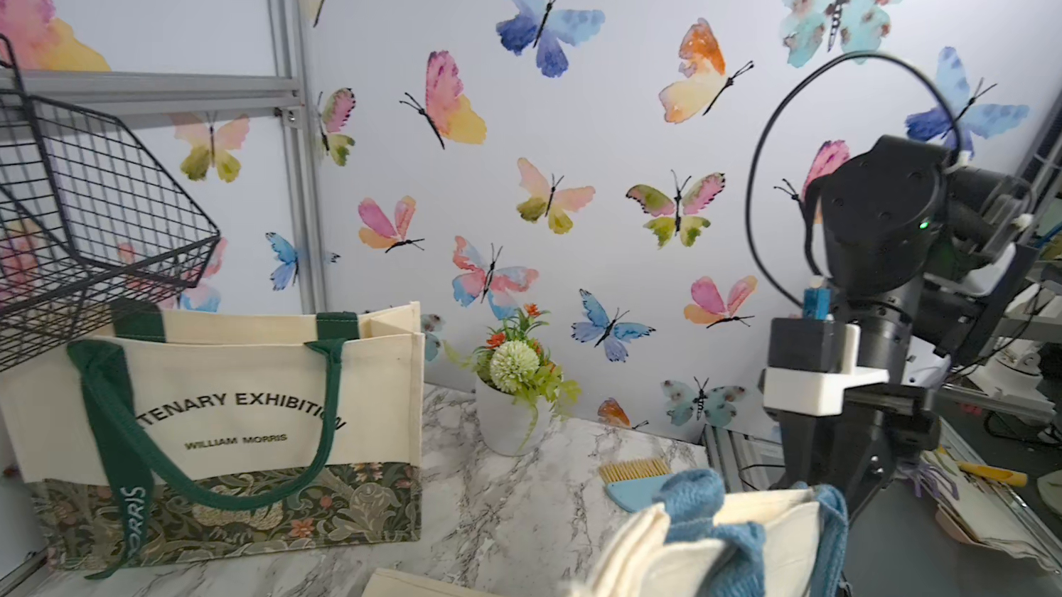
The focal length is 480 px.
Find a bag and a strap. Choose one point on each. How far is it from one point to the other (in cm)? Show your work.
Bag: pixel (247, 430), depth ≈ 44.4 cm
Strap: pixel (100, 359), depth ≈ 37.4 cm
Gap in the image plane ≈ 9.1 cm
Depth gap = 44.4 - 37.4 = 7.0 cm
Straight-line distance = sqrt(gap in the image plane^2 + depth gap^2) = sqrt(9.1^2 + 7.0^2) = 11.5 cm
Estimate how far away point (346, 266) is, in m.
0.817
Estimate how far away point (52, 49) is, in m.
0.407
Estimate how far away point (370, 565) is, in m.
0.531
